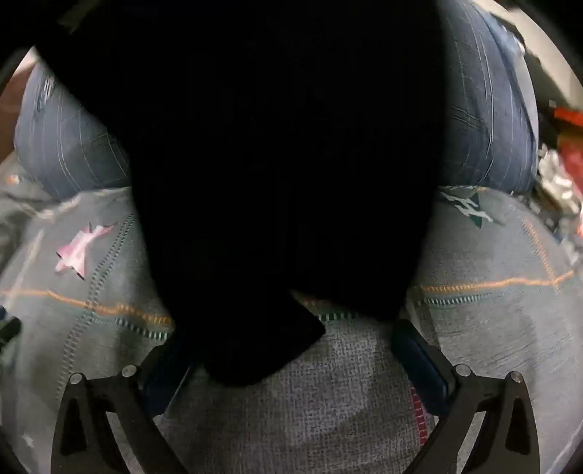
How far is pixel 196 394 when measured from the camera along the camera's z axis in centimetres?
8.8

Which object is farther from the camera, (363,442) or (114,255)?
(114,255)

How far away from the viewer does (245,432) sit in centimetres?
7.6

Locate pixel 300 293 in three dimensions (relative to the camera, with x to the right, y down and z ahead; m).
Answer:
(0.005, 0.022, 0.133)

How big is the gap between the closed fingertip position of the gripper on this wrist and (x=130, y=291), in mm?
118

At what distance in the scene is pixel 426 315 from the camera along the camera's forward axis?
12.0cm

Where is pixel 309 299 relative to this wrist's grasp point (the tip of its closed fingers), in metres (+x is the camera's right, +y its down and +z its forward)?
(0.009, -0.011, 0.002)

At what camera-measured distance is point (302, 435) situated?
0.076 meters

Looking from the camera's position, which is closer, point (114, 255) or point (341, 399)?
point (341, 399)

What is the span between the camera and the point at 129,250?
16.3cm

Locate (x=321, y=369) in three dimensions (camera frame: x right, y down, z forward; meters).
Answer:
(0.014, 0.055, 0.100)

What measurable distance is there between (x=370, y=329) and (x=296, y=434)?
6.8cm

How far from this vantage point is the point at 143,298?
0.420 feet

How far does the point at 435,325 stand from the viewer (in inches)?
4.52

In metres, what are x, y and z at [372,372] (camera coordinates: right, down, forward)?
(0.040, 0.058, 0.097)

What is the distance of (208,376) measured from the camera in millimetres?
95

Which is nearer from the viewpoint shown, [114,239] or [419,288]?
[419,288]

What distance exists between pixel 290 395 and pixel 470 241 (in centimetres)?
21.6

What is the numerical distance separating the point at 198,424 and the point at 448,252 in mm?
218

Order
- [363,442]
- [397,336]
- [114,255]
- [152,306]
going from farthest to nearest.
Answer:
1. [114,255]
2. [152,306]
3. [397,336]
4. [363,442]

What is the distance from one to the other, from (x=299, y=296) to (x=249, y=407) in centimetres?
6.9

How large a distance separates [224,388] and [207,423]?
0.021 m

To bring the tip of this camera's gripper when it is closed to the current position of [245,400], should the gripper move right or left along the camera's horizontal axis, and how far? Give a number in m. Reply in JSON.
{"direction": "left", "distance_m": 0.023}

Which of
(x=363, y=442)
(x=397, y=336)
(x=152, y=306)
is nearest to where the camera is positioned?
(x=363, y=442)

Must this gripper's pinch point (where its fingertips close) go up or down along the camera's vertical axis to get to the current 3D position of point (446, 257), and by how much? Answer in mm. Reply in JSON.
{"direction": "up", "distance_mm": 37}

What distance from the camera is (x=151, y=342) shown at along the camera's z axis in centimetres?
10.8

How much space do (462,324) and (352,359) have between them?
0.082m
